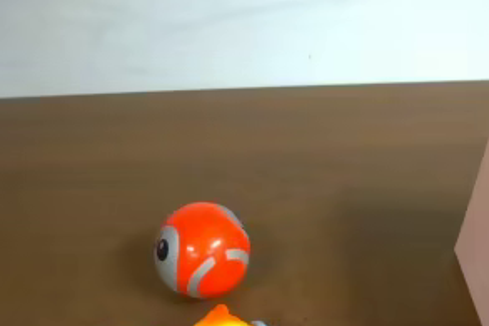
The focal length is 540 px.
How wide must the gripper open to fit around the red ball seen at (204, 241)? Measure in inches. Around 2.2 inches
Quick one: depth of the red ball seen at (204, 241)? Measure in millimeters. Around 311 millimeters
